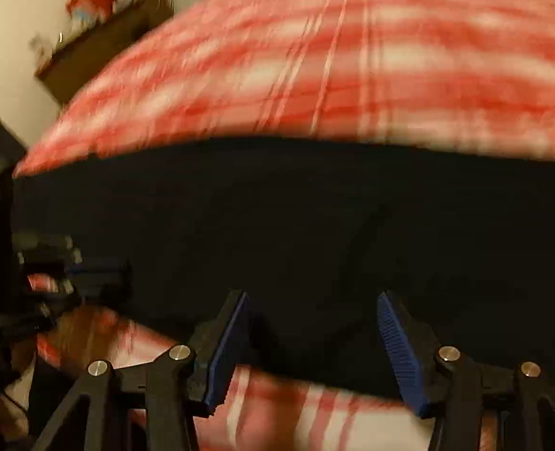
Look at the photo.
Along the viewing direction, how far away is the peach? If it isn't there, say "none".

none

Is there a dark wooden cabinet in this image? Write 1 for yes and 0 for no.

1

